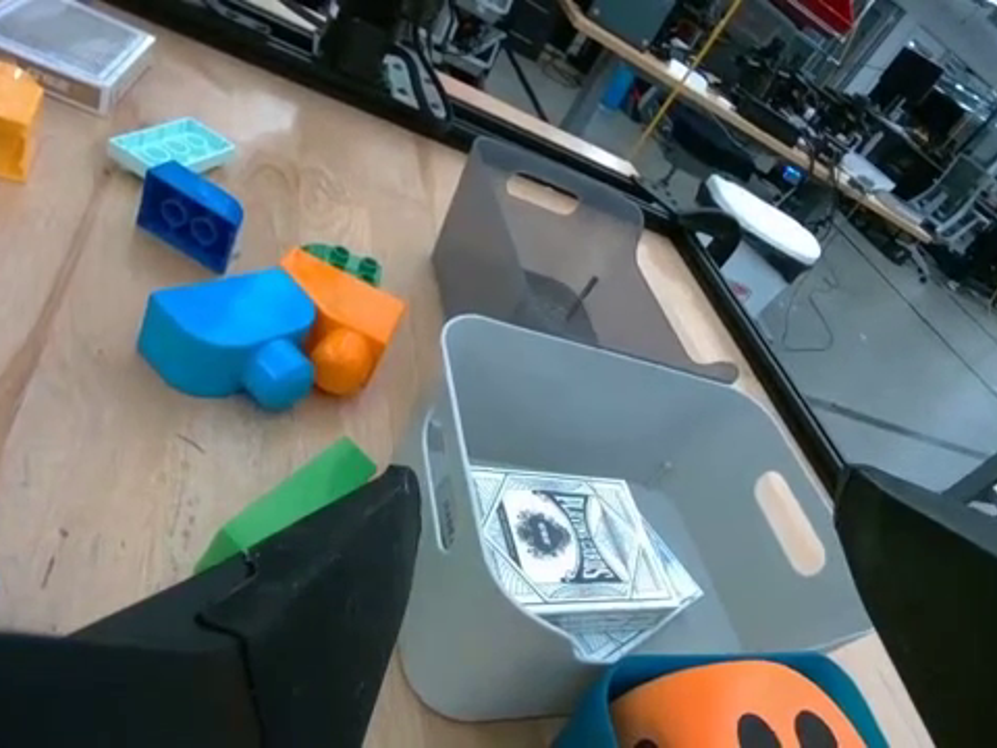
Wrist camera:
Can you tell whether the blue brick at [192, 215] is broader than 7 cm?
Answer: No
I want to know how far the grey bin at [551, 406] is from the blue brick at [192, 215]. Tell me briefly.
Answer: roughly 19.7 cm
